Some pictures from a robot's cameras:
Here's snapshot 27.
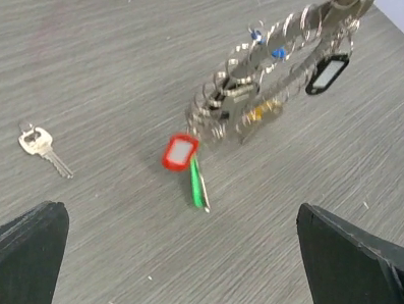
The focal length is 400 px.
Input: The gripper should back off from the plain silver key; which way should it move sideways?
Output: right
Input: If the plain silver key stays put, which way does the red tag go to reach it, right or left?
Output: left
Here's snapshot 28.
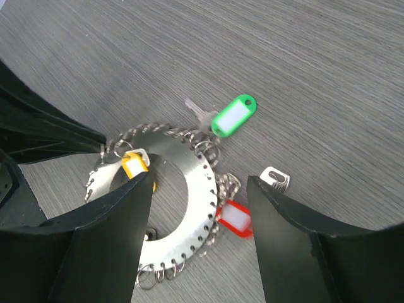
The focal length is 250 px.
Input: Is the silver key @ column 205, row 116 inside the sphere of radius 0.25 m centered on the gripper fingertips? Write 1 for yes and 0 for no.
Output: 1
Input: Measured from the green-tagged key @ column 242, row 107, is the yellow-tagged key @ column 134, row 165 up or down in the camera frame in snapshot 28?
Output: down
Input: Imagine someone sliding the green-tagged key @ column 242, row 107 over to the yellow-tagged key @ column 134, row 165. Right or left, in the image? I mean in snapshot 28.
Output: left
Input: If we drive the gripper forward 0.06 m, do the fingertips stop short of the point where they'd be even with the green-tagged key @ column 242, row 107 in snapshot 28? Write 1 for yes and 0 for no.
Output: 1
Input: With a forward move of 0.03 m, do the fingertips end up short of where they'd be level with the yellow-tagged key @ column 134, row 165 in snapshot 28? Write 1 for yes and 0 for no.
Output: 1
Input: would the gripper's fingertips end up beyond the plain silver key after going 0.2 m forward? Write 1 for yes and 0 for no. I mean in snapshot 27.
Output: 1
